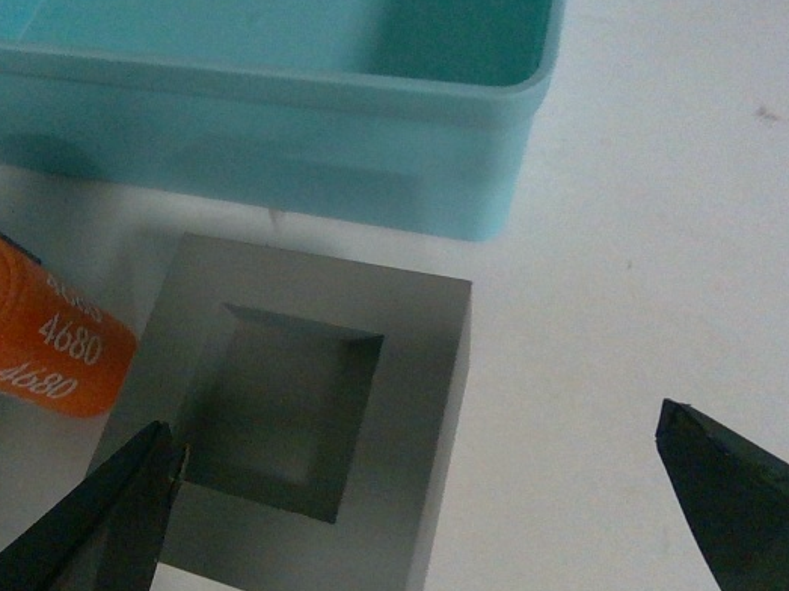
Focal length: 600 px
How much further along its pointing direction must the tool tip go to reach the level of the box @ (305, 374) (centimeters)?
6.0
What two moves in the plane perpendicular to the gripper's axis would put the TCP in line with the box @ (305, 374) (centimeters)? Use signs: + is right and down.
-1.8, 3.5
